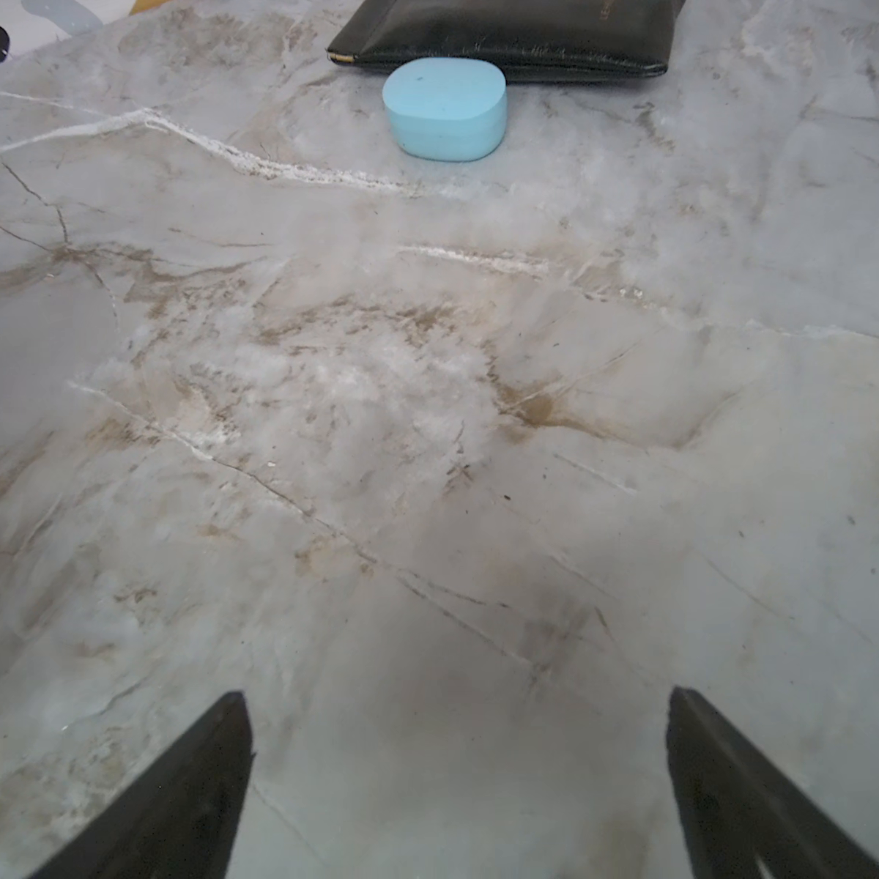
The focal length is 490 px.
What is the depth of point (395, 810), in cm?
14.3
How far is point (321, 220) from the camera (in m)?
0.240
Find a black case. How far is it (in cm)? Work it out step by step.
Pixel: (552, 41)
Endpoints: (332, 41), (672, 41)
Apparent span = 672 - 332 = 340 px
Actual span ~ 17.5 cm
Depth = focal length * actual span / apparent span = 490 * 17.5 / 340 = 25.2 cm
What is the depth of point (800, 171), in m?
0.214
